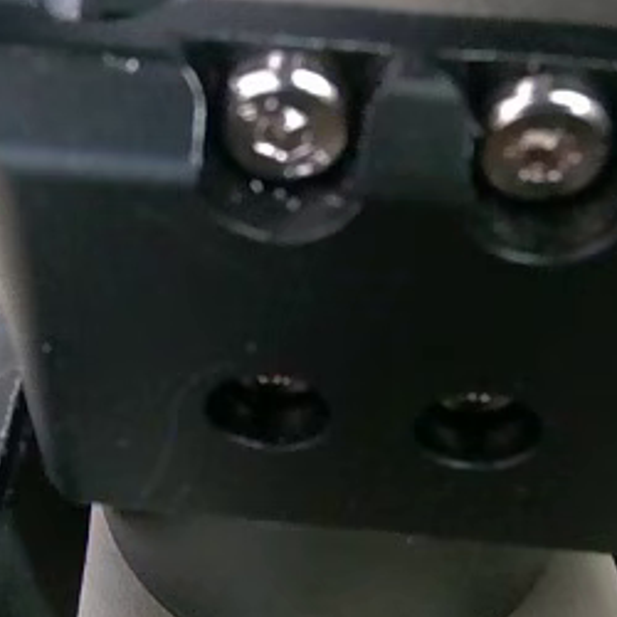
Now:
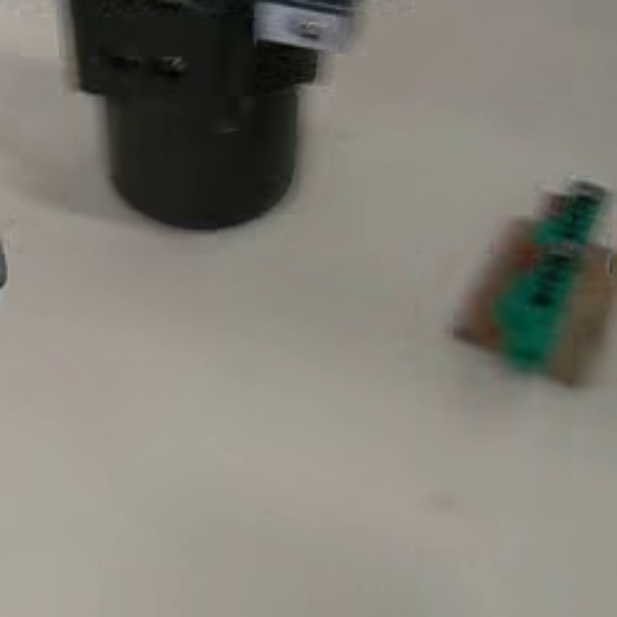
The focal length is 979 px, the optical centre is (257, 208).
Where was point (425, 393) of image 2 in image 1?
out of view
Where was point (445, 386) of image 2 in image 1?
out of view
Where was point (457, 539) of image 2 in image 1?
out of view
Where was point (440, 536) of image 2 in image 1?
out of view
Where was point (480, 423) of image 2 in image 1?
out of view
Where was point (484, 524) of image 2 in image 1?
out of view
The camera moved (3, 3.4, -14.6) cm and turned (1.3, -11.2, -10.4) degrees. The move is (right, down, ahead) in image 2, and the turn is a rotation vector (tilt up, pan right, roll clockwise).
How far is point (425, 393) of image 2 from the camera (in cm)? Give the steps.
Match in image 1: out of view, so can't triangulate
Depth ≈ 19.3 cm
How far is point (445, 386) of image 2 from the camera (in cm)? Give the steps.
Match in image 1: out of view, so can't triangulate
Depth ≈ 19.5 cm
